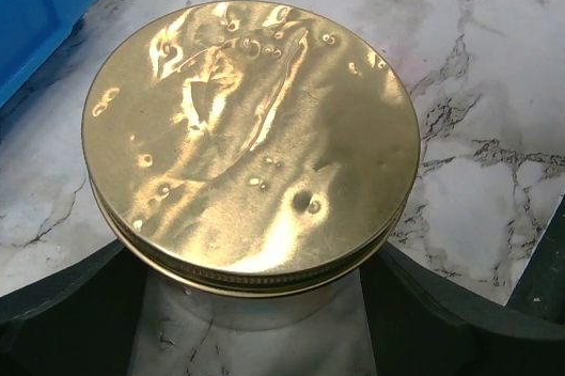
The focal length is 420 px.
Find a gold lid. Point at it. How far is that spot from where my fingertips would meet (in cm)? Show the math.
Where the fingertips would meet: pixel (252, 242), depth ≈ 14.9 cm
Gold lid: pixel (252, 138), depth ≈ 9.8 cm
Forward = object depth - fingertip depth = 9.8 - 14.9 = -5.1 cm
Right of the fingertips ≈ 0.2 cm
Down from the fingertips ≈ -3.1 cm
Total distance = √(forward² + right² + down²) = √((-5.1)² + 0.2² + (-3.1)²) = 6.0 cm
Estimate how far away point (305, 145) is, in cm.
9.9
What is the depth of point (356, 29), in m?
0.218
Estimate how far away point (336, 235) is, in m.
0.089
